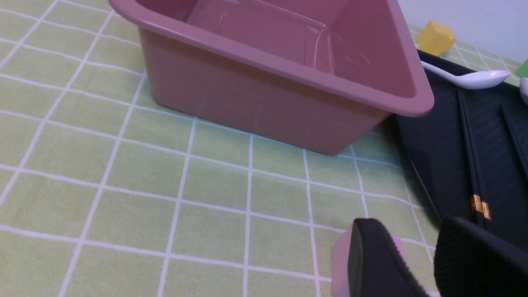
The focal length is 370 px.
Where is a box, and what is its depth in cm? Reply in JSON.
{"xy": [268, 95], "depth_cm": 26.4}
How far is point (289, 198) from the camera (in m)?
0.279
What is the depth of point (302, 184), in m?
0.293
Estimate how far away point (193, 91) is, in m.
0.275
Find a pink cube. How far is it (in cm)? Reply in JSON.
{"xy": [340, 260], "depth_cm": 24.0}
